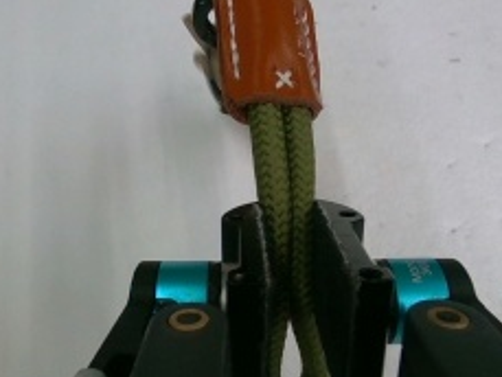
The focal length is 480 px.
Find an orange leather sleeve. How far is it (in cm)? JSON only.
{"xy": [266, 31], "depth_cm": 8.6}
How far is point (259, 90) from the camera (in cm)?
8.3
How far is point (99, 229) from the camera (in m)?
0.18
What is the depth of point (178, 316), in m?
0.07
